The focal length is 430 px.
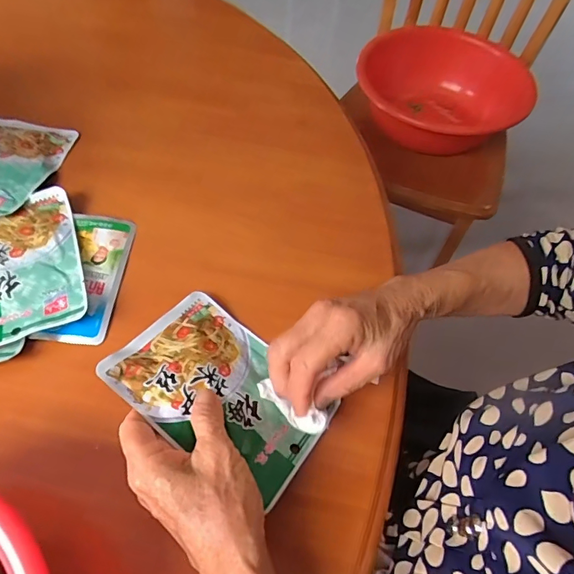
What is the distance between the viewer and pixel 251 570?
0.222 m

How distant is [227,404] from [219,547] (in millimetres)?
98

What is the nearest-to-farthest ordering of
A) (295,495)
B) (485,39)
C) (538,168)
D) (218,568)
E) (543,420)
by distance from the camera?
(218,568), (543,420), (295,495), (485,39), (538,168)

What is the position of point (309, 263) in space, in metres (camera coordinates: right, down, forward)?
(0.021, -0.022, 0.404)

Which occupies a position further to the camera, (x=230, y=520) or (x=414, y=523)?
(x=414, y=523)

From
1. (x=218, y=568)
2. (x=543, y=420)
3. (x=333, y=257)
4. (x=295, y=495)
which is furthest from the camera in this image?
(x=333, y=257)

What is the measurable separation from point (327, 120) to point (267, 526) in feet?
1.406

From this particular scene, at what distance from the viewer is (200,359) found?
1.058ft

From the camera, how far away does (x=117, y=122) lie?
497mm

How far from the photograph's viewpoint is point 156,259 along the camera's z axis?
39.7cm

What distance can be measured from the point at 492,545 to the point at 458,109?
100.1 cm

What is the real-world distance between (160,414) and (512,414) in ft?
0.780

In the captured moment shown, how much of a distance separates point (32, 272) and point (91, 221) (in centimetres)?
7.3

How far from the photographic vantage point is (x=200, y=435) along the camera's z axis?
27.2 cm

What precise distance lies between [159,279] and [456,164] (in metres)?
0.766

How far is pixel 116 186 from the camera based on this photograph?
1.454 ft

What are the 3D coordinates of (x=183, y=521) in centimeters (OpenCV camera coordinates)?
(-5.6, 12.6, 23.3)

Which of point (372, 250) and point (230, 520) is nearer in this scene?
point (230, 520)

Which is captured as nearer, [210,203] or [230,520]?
[230,520]

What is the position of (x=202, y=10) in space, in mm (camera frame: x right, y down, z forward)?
(-119, -391, 610)

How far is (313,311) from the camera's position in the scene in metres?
0.308

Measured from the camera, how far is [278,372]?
0.309 m

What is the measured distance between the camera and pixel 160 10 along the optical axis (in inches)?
24.05
